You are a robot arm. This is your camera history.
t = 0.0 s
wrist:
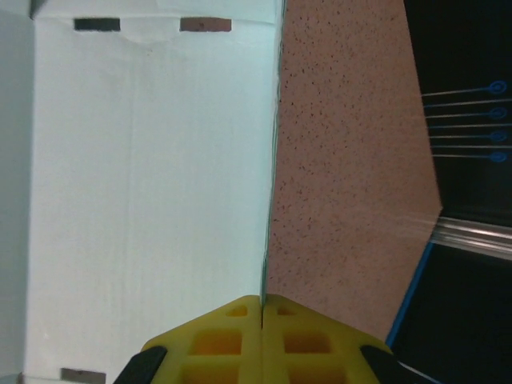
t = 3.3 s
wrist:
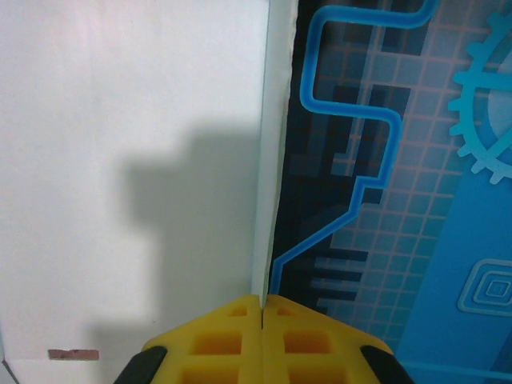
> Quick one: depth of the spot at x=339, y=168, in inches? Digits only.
18.6
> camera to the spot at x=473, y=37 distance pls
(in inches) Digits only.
15.6
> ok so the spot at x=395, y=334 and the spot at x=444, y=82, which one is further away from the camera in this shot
spot at x=395, y=334
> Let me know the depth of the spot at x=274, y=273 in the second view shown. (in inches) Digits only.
21.6
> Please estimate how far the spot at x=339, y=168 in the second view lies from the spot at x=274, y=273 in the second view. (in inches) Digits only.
8.4
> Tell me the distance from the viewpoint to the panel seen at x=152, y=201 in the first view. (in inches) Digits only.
6.9
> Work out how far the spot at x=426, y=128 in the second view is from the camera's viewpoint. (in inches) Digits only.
17.4
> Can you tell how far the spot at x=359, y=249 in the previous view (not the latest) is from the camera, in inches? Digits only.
14.2
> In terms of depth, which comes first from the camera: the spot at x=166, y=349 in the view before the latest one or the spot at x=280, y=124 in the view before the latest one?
spot at x=166, y=349 in the view before the latest one
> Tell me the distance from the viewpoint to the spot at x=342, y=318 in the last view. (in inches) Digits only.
23.0
